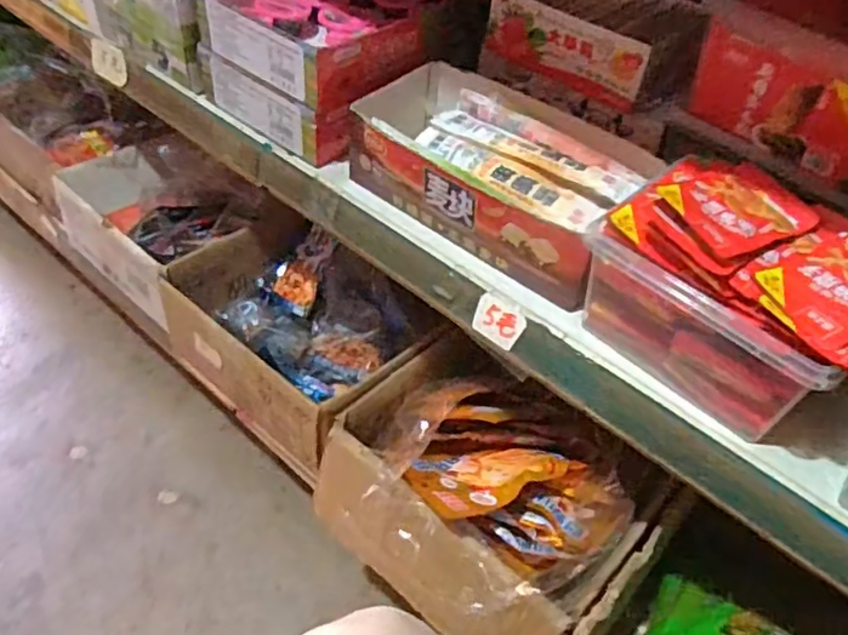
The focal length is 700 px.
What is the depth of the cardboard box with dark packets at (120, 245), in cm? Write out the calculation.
Endpoints: (51, 176), (258, 193)
Actual size ≈ 27.6 cm
Apparent size = √((258 − 51)² + (193 − 176)²) = 208 px
Depth = focal length × actual size ÷ apparent size = 700 × 27.6 ÷ 208 = 92.9 cm
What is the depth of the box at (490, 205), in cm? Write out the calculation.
Endpoints: (351, 107), (588, 249)
Actual size ≈ 24.7 cm
Apparent size = √((588 − 351)² + (249 − 107)²) = 276 px
Depth = focal length × actual size ÷ apparent size = 700 × 24.7 ÷ 276 = 62.6 cm
